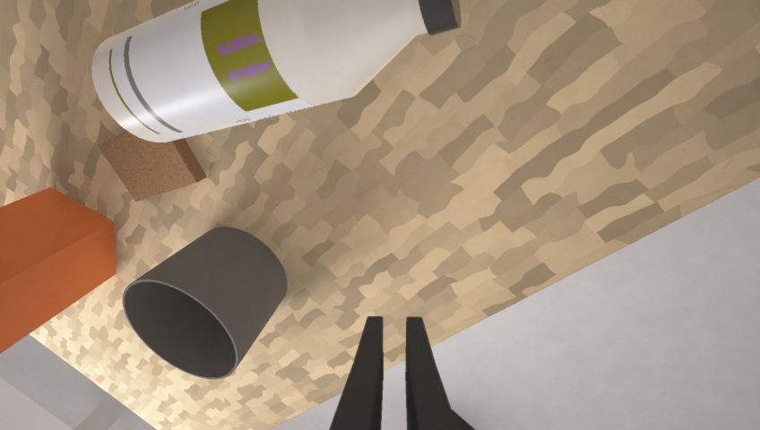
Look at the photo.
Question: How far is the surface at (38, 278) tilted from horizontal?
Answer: Roughly 90°

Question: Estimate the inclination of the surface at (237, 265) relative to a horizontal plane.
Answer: Roughly 87°

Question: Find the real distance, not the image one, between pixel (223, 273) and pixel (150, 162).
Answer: Roughly 109 mm

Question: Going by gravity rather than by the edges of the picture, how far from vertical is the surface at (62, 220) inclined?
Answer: Roughly 0°

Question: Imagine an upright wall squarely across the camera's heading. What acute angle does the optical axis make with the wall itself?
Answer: Roughly 34°

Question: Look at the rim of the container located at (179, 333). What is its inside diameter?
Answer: Roughly 96 mm

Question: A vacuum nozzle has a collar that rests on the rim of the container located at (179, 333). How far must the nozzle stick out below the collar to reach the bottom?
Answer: Roughly 76 mm

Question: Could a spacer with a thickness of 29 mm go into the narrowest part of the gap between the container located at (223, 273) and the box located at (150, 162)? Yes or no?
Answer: Yes

